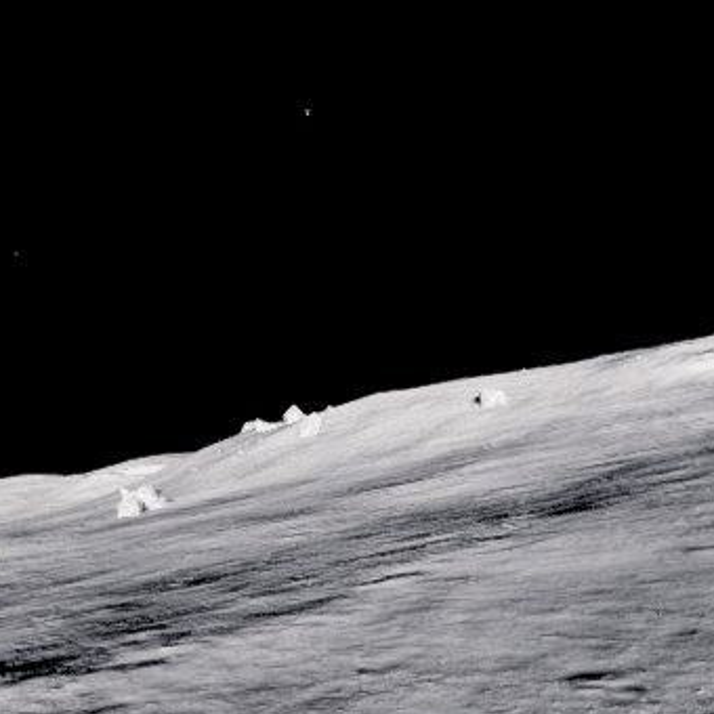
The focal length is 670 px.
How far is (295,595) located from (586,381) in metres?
70.6

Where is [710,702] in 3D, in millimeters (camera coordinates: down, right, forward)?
(4465, 4383, 8887)

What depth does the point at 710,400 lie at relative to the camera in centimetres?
6222

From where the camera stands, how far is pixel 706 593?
44.1 ft

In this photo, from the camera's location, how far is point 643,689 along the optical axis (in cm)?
953

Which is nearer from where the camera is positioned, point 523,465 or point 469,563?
point 469,563

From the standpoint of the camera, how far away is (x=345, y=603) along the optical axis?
56.9ft

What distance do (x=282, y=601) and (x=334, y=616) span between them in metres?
3.22

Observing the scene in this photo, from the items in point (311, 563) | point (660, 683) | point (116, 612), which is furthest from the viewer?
point (311, 563)

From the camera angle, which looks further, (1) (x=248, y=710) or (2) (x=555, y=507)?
(2) (x=555, y=507)

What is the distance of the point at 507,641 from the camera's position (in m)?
12.4

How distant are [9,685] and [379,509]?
25357mm

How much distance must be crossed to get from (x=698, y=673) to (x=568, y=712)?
2.07 metres

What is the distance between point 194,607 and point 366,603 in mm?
6489

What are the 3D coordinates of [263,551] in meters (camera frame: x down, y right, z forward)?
(9.33, -4.49, 30.36)

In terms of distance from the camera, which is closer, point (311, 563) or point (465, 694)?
point (465, 694)

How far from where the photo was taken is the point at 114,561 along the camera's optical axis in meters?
37.2

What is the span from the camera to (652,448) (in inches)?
1677

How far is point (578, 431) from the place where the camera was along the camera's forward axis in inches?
2332

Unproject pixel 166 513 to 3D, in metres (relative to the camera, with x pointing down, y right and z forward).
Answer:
(16.41, -19.61, 65.03)

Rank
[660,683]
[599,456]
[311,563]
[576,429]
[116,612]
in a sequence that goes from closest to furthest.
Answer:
[660,683] < [116,612] < [311,563] < [599,456] < [576,429]

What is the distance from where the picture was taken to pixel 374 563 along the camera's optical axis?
22.3 meters

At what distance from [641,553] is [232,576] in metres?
14.4
